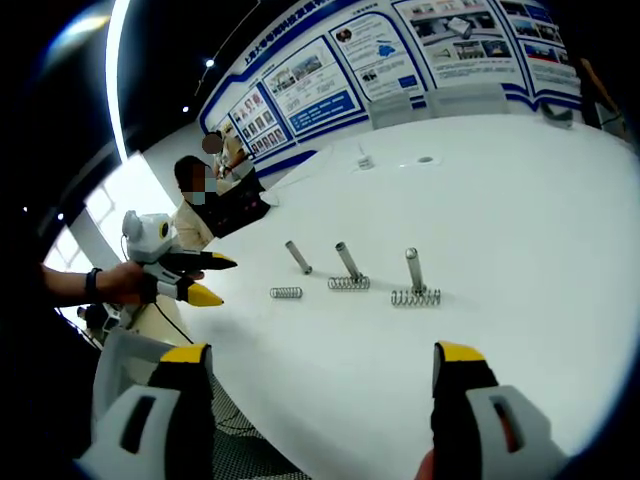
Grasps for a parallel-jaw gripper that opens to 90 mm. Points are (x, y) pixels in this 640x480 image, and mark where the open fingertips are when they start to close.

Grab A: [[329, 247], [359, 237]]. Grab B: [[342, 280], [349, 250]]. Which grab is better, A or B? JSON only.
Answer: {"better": "B", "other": "misses"}

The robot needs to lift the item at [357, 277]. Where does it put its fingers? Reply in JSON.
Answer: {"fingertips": [[332, 267], [367, 260]]}

